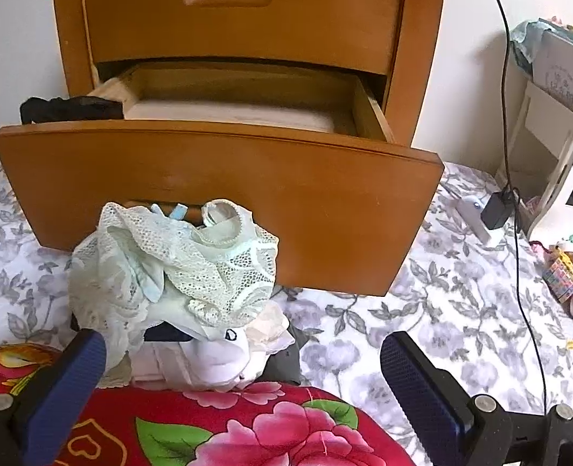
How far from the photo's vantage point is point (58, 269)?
419 mm

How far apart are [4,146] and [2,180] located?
0.546m

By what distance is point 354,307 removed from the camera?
0.438 meters

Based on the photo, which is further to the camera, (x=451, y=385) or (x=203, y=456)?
(x=203, y=456)

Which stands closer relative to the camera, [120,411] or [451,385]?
[451,385]

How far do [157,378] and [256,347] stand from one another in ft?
0.274

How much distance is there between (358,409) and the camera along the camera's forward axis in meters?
0.239

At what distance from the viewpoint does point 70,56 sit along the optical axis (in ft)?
1.066

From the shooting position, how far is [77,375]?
0.257 feet

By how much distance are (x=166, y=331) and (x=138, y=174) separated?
4.69 inches

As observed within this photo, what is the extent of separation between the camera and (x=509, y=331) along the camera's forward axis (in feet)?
1.390

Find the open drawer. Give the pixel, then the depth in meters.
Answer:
(213,189), 0.236 meters

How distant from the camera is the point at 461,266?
0.514 meters

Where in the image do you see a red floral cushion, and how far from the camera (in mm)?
(208, 458), 147 mm

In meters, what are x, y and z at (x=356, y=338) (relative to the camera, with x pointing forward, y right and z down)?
(0.403, 0.093, 0.134)

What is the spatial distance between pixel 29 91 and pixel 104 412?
1040mm

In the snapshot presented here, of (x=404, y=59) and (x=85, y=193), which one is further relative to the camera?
(x=404, y=59)

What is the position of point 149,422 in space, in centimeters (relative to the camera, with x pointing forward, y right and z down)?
(15.8, -7.6, 11.2)

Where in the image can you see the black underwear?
(68,108)

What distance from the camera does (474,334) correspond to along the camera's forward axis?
41.7cm
